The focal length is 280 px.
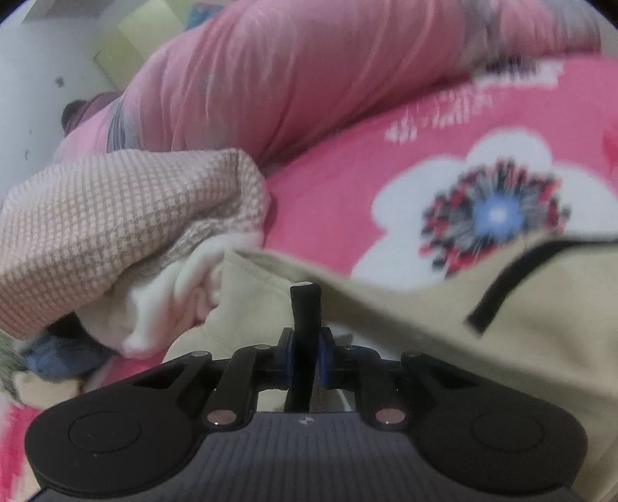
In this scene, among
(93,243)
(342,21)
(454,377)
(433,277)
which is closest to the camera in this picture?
(454,377)

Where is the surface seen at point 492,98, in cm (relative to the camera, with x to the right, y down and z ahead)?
(25.2, -22.2, 28.3)

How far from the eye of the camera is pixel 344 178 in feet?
1.029

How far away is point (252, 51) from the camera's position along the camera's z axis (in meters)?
0.290

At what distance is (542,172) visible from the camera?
0.559 feet

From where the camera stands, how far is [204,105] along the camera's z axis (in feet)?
1.099

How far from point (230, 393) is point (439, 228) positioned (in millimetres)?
186

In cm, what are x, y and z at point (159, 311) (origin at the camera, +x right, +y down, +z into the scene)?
(-13.7, 4.5, 24.4)

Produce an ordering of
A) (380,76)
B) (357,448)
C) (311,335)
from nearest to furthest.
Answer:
1. (357,448)
2. (311,335)
3. (380,76)

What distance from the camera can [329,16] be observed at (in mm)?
266

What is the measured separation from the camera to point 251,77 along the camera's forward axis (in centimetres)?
31.3

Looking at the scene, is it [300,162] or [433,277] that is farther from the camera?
[300,162]

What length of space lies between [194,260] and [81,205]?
0.497 feet

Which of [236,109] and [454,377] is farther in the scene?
[236,109]

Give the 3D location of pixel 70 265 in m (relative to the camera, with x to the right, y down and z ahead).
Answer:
(-0.228, 0.002, 0.212)

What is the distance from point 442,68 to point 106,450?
20.25 inches

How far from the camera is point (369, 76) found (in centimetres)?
32.8

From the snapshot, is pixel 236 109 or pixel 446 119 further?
pixel 236 109

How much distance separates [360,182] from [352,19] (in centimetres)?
22.8

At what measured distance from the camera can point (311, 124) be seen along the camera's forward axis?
392mm

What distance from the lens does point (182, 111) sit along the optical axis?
1.113 feet

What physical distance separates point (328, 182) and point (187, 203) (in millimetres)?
160

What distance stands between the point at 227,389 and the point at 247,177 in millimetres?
298
